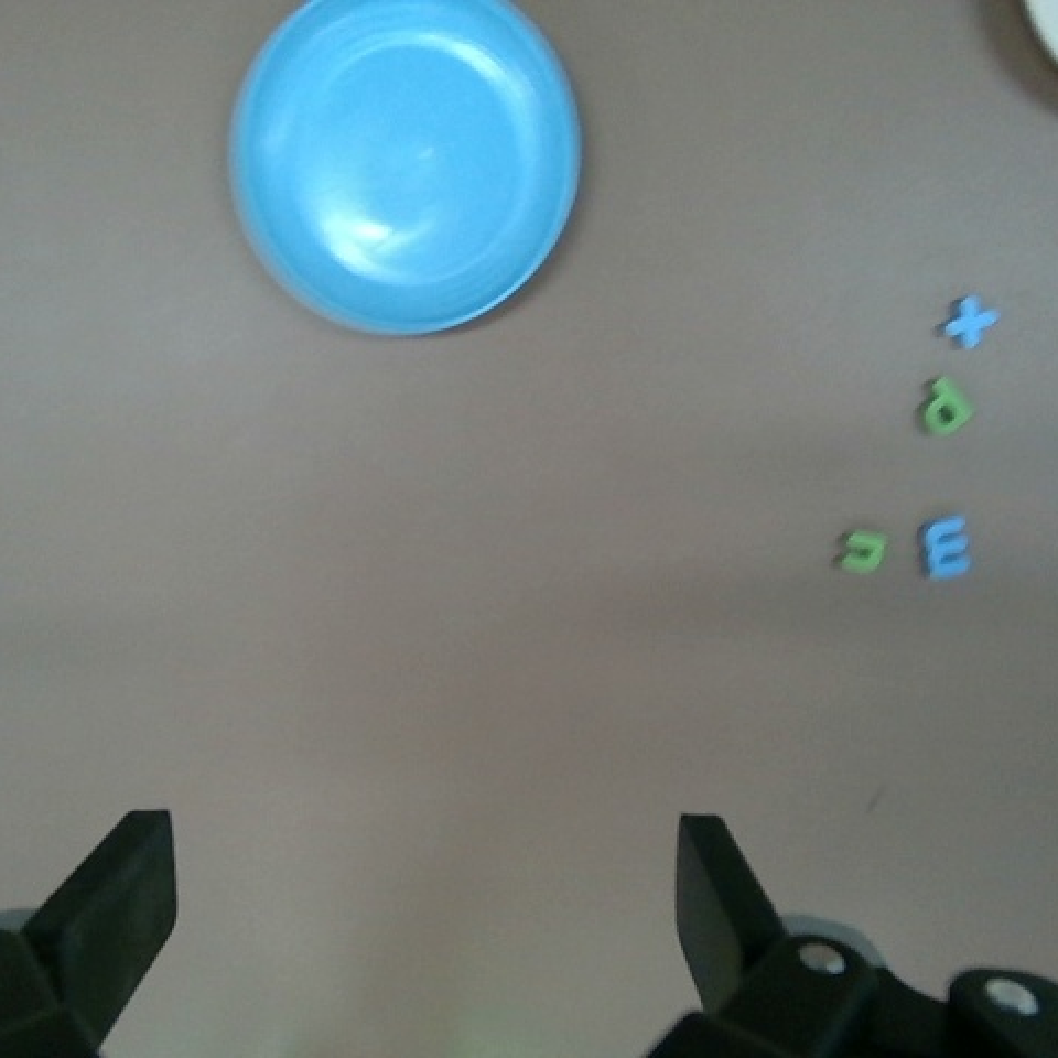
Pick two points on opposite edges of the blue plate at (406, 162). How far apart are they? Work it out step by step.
Real size ≈ 20.5 cm
Opposite edges: (230, 167), (580, 167)
Size in the image = 580 - 230 = 350 px
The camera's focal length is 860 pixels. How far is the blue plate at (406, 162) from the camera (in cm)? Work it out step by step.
Distance = focal length · real size / size in the image = 860 · 20.5 / 350 = 50.4 cm
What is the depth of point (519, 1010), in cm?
63.3
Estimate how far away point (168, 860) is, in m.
0.150
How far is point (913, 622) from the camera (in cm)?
56.6
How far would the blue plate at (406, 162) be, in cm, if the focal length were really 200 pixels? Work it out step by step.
Distance = focal length · real size / size in the image = 200 · 20.5 / 350 = 11.7 cm
